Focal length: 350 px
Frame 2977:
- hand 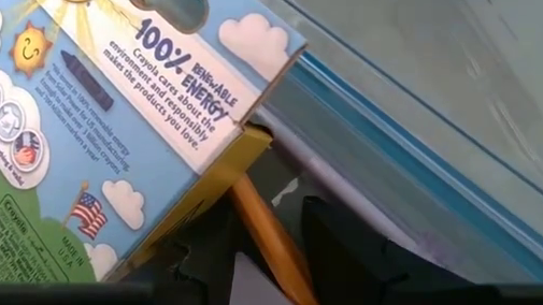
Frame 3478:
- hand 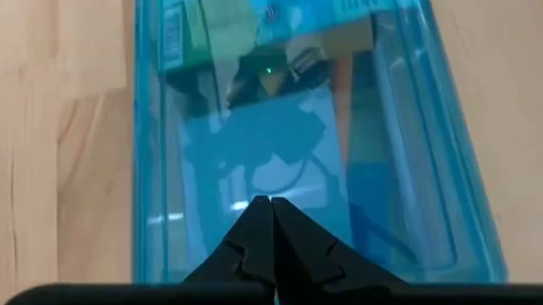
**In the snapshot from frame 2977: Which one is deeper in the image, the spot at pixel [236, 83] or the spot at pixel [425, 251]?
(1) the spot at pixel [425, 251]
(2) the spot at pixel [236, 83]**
(1) the spot at pixel [425, 251]

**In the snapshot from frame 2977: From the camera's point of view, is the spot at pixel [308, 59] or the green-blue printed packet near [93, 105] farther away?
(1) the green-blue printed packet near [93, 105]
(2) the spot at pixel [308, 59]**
(2) the spot at pixel [308, 59]

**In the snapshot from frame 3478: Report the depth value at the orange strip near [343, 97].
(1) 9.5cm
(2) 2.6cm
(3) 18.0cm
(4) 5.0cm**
(3) 18.0cm

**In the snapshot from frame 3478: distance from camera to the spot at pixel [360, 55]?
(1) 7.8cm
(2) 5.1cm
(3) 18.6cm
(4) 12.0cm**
(3) 18.6cm

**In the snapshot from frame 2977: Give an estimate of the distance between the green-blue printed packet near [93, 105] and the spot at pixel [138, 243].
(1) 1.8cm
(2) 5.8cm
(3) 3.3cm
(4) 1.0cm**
(3) 3.3cm

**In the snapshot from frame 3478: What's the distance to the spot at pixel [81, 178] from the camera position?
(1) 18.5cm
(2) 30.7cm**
(1) 18.5cm

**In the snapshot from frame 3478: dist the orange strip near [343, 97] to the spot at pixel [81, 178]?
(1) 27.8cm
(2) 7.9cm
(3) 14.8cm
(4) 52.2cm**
(3) 14.8cm

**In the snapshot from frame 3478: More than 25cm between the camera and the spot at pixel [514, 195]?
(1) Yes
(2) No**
(2) No

